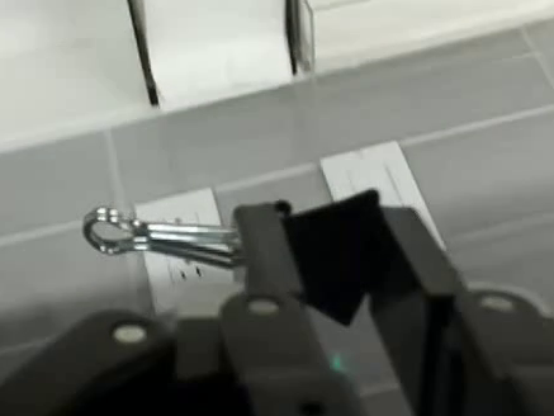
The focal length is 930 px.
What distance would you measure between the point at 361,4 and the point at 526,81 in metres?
0.203

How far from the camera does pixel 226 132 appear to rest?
0.896 meters

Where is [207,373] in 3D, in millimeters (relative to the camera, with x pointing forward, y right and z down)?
(122, -9, 22)

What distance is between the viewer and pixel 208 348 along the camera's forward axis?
5.02 inches

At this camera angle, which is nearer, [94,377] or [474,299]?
[94,377]

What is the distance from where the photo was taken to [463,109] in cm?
89.6

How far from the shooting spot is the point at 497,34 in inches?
37.37

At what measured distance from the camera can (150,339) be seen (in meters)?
0.119

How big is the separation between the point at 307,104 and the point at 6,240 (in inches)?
12.39

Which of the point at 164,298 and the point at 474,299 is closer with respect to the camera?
the point at 474,299

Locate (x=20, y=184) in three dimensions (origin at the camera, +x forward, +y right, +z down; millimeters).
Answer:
(870, -246, -22)

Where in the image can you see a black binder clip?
(341, 278)

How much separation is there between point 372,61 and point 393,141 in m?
0.097

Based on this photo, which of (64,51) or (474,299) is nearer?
(474,299)

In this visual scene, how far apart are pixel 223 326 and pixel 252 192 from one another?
72.8cm

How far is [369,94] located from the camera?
35.99 inches

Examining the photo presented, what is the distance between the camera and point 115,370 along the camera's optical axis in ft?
0.369

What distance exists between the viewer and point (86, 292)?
2.624ft
